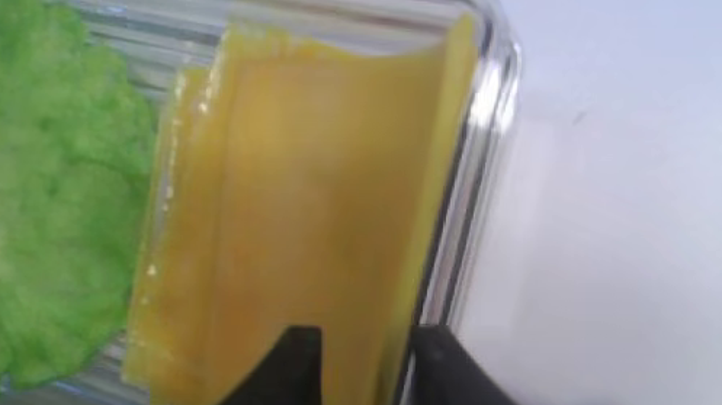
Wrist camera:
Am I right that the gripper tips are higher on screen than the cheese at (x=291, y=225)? No.
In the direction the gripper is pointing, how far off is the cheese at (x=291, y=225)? 4.7cm forward.
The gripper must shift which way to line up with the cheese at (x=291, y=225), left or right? left
